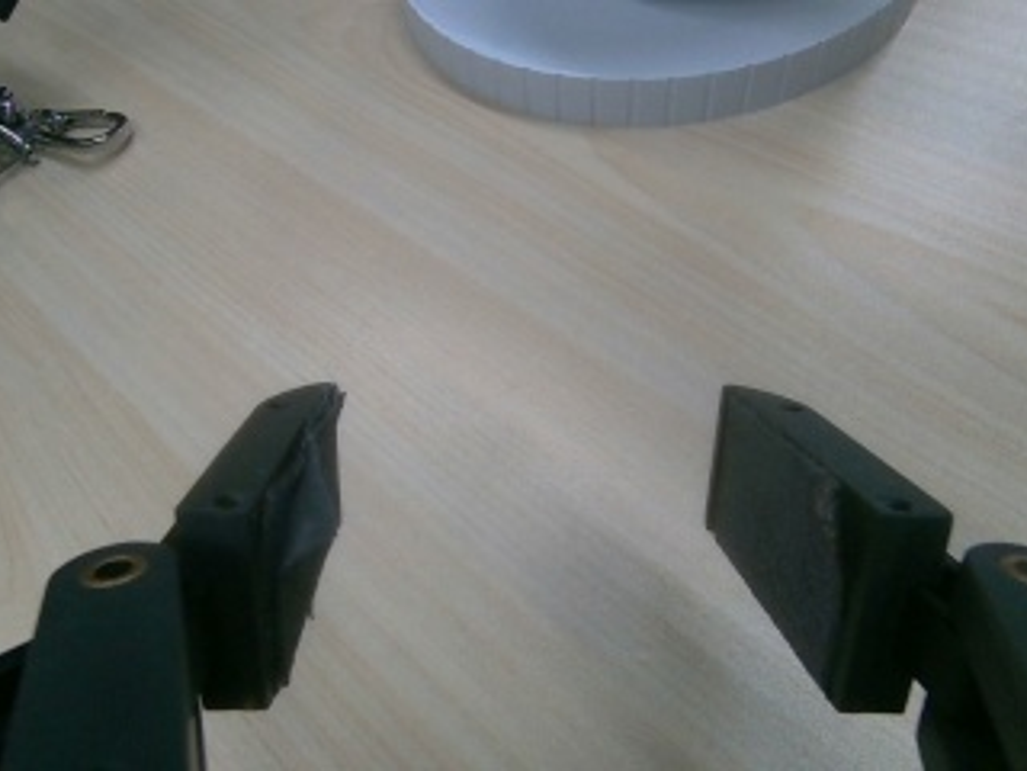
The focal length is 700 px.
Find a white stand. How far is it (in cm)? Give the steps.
Location: (595, 62)
Endpoints: (434, 62), (858, 62)
Apparent size = 858 - 434 = 424 px
Physical size ≈ 12.4 cm
Distance = focal length · physical size / apparent size = 700 · 12.4 / 424 = 20.5 cm
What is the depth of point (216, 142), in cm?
22.3
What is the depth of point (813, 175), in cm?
18.2
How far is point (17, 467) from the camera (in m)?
0.17
